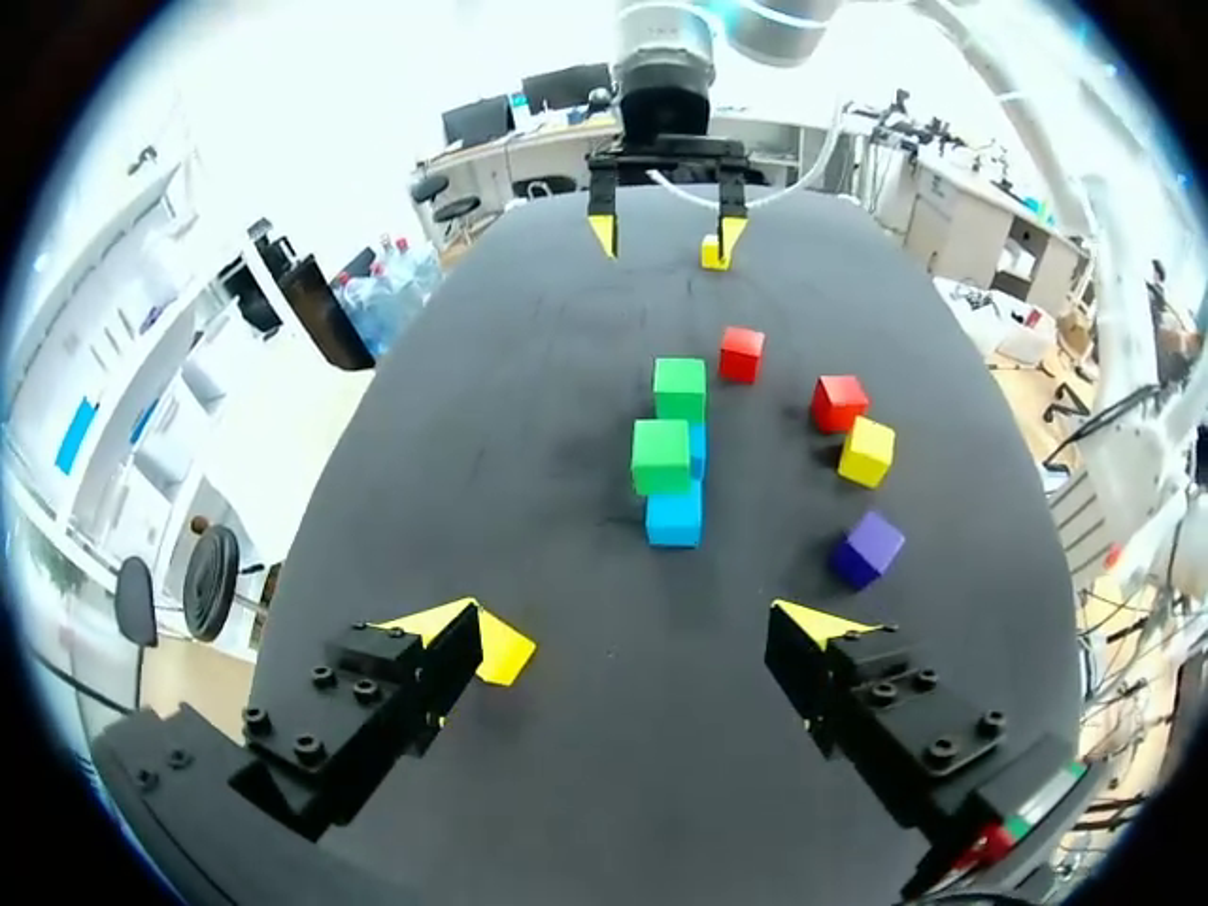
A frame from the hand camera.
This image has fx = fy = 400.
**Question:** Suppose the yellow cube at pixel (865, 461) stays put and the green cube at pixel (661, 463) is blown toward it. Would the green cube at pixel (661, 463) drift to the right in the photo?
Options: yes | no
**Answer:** yes

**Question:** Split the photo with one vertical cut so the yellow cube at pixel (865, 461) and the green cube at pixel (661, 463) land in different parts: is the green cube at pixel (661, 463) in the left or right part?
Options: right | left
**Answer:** left

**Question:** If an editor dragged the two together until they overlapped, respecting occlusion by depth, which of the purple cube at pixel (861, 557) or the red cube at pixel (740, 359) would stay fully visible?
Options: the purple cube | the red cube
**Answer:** the purple cube

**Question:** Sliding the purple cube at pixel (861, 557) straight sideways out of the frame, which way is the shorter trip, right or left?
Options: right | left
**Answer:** right

